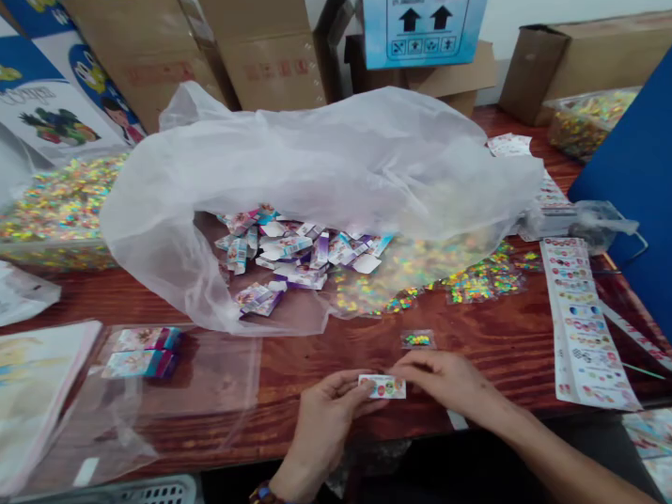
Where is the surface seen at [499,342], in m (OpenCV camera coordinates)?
(0.235, 0.173, 0.387)

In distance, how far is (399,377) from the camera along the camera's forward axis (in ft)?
1.068

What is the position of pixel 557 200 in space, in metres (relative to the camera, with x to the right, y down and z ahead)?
(0.407, -0.123, 0.514)

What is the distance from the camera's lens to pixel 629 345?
35.5 centimetres

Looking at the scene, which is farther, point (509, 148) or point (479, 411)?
point (509, 148)

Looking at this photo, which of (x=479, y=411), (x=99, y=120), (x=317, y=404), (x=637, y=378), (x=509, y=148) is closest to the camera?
(x=479, y=411)

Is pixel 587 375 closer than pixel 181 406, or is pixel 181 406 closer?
pixel 587 375

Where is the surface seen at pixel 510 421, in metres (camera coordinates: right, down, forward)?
(0.159, 0.205, 0.235)

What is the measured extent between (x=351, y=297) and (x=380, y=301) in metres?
0.049

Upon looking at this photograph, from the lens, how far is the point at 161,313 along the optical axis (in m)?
0.524

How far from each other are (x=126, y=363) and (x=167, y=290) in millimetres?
144

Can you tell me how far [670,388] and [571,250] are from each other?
0.939 ft

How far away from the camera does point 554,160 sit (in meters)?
0.744

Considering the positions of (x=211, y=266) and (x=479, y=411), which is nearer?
(x=479, y=411)

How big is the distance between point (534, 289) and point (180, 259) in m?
0.517

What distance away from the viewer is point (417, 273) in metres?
0.453

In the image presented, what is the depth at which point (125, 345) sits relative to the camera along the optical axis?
421mm

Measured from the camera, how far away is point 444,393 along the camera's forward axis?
276 mm

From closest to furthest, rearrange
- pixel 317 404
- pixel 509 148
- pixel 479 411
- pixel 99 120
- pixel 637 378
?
pixel 479 411, pixel 317 404, pixel 637 378, pixel 509 148, pixel 99 120

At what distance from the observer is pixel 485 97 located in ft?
3.496

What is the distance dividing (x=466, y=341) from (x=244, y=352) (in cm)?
32.6

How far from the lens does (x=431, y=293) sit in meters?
0.466

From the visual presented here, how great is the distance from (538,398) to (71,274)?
0.855 metres
